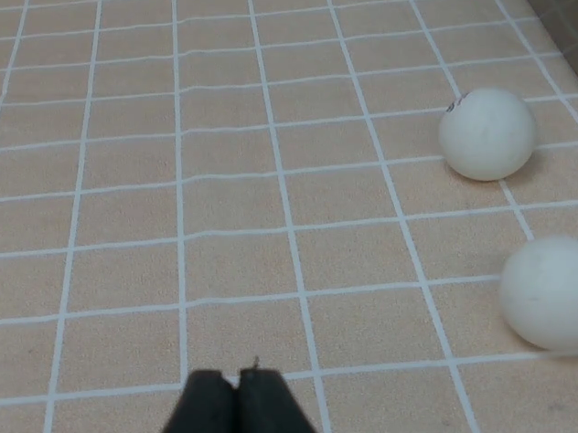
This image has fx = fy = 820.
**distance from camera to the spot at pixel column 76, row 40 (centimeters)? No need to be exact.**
It's 49 cm away.

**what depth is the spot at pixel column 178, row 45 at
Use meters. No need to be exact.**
It's roughly 0.48 m from the lens.

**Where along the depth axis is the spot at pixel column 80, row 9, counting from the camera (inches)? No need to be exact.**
It's 20 in away.

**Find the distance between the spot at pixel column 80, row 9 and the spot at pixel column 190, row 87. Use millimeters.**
It's about 123 mm.

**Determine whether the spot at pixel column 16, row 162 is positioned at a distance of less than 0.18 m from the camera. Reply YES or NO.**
NO

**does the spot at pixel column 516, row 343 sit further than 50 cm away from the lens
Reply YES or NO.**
NO

